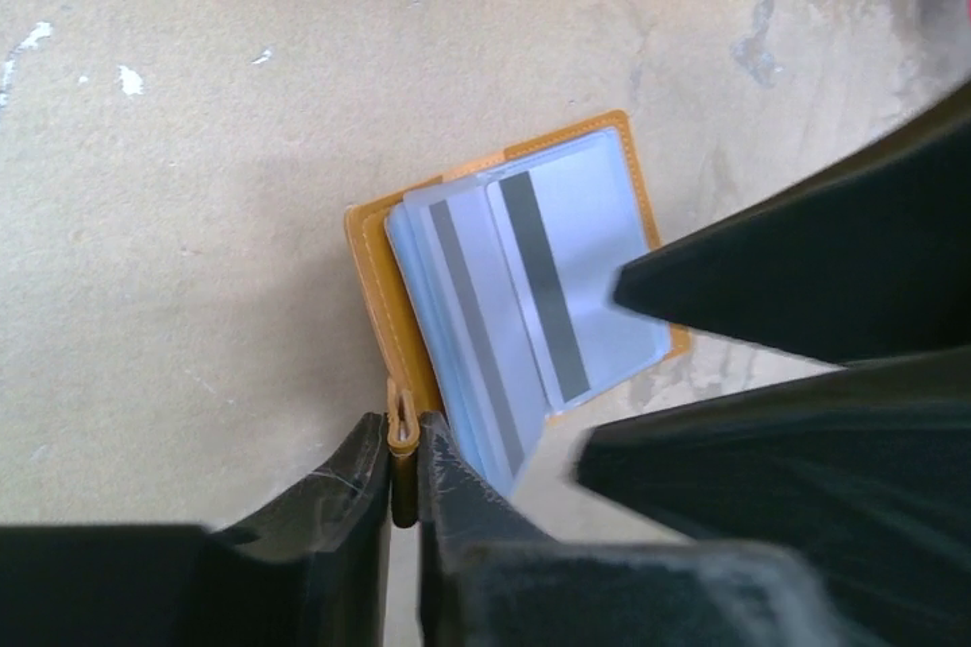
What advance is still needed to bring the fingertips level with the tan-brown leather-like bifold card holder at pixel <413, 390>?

0.5 cm

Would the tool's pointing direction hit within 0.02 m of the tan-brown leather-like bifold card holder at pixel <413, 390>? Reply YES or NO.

YES

